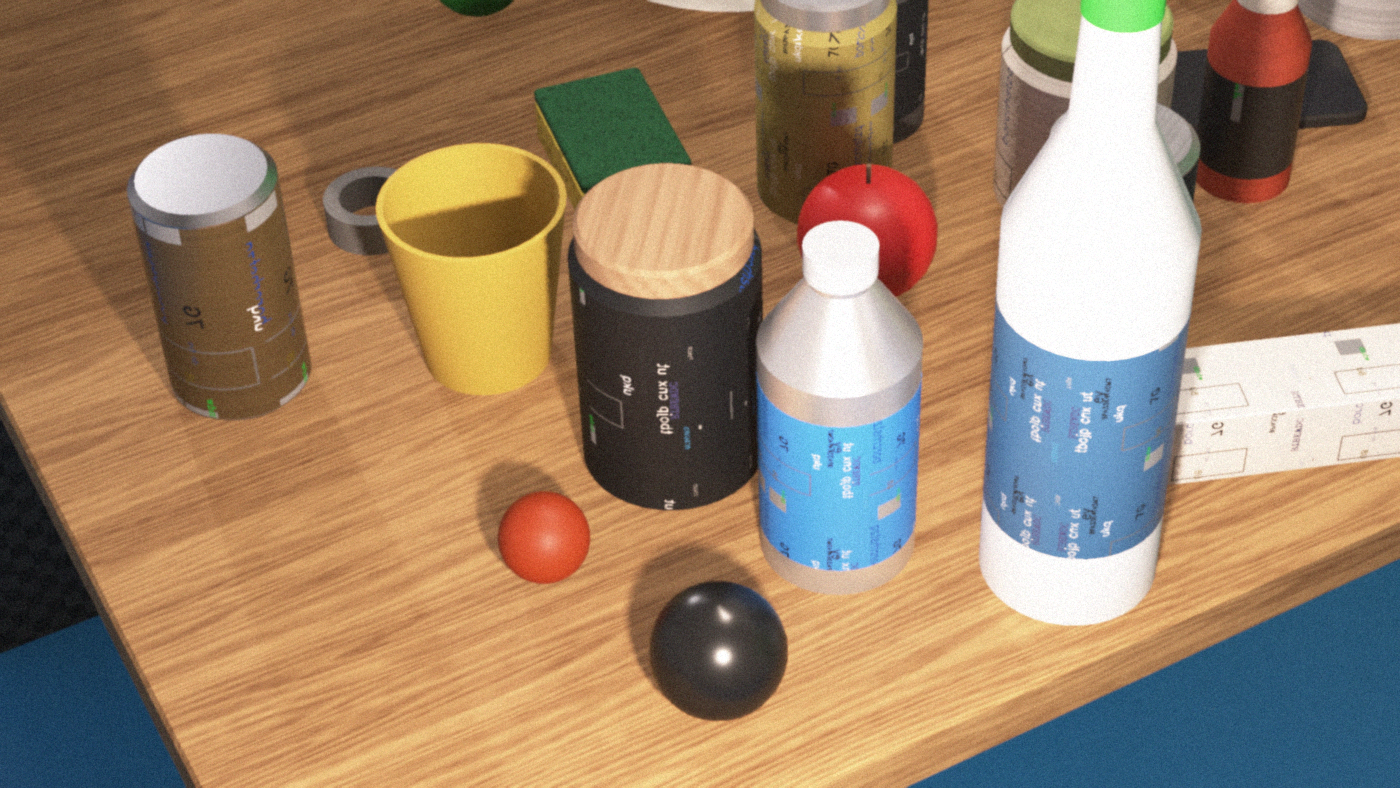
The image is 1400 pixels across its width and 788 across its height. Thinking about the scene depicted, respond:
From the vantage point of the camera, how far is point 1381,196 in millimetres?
1276

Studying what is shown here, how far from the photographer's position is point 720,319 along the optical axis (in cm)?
105.3

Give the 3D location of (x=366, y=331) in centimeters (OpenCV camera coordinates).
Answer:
(-16.0, -3.0, 122.2)

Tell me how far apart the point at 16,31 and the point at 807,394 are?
62.2 cm

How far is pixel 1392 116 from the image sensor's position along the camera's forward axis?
1325 mm

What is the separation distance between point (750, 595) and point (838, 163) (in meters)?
0.294

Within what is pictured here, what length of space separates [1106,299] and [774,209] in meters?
0.345

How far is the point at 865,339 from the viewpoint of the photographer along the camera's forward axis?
100.7cm

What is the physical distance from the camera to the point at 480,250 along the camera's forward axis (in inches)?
47.52

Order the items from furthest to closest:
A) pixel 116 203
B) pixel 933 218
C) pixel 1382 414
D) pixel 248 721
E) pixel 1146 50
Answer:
pixel 116 203, pixel 933 218, pixel 1382 414, pixel 248 721, pixel 1146 50

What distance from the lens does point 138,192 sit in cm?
110.8

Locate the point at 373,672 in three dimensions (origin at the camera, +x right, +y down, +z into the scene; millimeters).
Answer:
(-137, 116, 1062)

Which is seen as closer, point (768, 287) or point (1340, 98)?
point (768, 287)

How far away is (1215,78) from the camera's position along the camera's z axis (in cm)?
124.0

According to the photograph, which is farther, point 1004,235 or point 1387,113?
point 1387,113

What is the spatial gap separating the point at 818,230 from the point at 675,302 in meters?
0.073

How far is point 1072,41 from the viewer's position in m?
1.193

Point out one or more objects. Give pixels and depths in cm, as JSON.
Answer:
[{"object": "jar", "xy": [667, 335], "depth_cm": 104.9}, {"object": "can", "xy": [221, 275], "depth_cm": 111.5}]
